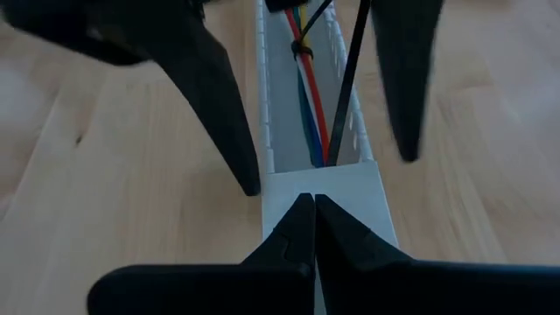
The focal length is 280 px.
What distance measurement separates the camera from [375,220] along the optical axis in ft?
0.36

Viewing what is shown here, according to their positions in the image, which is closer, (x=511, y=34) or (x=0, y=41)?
(x=511, y=34)

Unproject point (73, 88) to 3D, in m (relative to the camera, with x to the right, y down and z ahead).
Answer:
(-0.185, -0.062, 0.249)

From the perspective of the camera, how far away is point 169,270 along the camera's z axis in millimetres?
36

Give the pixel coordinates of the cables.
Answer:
(311, 104)

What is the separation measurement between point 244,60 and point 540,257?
225 mm

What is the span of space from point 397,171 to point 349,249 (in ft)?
0.40

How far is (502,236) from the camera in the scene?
148mm

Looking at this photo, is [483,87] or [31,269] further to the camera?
[483,87]

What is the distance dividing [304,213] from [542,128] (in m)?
0.18

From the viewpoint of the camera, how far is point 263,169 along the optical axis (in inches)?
4.85

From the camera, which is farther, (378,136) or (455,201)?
(378,136)

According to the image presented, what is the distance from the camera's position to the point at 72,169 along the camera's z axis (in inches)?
8.04

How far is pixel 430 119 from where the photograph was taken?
187mm

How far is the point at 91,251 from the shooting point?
17.2 cm

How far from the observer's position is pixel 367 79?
8.32 inches

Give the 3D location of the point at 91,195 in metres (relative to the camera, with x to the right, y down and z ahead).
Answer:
(-0.129, 0.025, 0.191)

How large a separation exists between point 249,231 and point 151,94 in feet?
0.47
